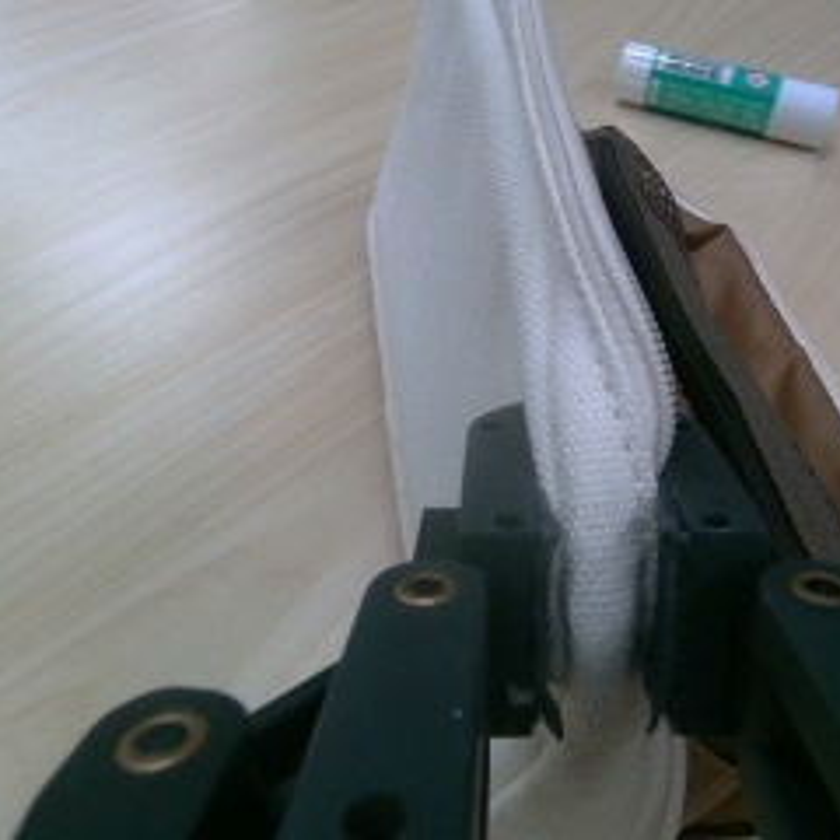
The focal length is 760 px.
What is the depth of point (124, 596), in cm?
18.6
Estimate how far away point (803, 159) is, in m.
0.342
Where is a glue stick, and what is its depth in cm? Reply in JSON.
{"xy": [775, 106], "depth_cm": 33.3}
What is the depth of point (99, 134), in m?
0.310
